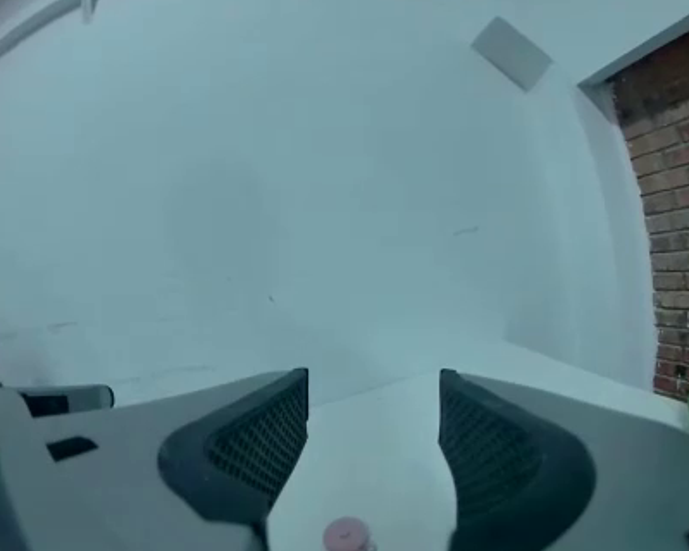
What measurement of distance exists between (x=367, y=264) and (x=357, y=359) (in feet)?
0.664

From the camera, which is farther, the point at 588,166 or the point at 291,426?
the point at 588,166

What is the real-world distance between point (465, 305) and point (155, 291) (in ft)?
2.236

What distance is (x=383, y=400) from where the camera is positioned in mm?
515

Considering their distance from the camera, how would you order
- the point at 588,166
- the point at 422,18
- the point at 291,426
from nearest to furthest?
1. the point at 291,426
2. the point at 588,166
3. the point at 422,18

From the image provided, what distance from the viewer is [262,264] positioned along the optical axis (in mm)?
518

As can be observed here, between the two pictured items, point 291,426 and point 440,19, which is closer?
point 291,426

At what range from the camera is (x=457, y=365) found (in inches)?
22.24

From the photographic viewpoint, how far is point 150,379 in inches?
19.37

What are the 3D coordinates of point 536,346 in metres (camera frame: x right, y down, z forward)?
(0.533, 0.217, 0.614)

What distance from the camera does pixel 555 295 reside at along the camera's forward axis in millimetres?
617

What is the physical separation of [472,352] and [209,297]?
0.604m

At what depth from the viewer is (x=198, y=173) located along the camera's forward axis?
1.605 ft

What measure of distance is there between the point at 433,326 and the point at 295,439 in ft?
1.725

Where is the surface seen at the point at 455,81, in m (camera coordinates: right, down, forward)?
(0.294, -0.529, 0.553)

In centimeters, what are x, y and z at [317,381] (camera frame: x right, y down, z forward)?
(-5.8, 22.3, 53.9)

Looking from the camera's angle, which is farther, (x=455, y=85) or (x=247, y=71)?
(x=455, y=85)

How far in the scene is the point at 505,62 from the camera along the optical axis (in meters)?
0.525

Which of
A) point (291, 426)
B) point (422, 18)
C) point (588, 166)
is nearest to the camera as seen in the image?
point (291, 426)

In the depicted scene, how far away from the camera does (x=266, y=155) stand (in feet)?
1.663

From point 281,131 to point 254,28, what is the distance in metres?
0.321

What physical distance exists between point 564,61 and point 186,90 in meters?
0.989

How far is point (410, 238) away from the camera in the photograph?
55.4 cm
